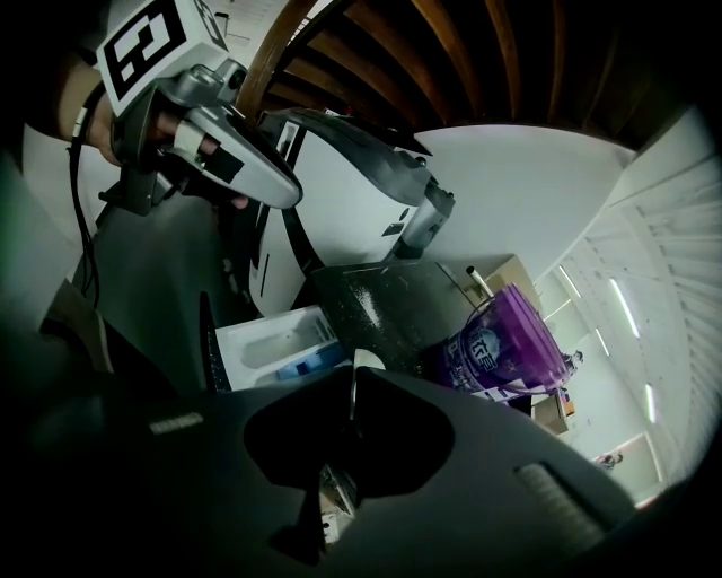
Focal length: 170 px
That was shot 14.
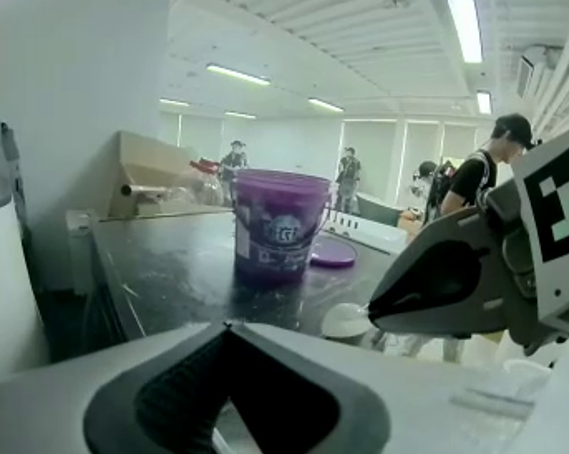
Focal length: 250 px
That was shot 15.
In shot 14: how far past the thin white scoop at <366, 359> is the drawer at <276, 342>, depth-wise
105 mm
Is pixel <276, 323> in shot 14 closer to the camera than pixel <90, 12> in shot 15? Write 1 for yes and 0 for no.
1
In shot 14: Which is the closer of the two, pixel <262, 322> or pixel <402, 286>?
Pixel <262, 322>
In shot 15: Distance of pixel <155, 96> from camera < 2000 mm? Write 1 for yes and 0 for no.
1
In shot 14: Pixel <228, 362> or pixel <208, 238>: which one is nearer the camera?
Pixel <228, 362>
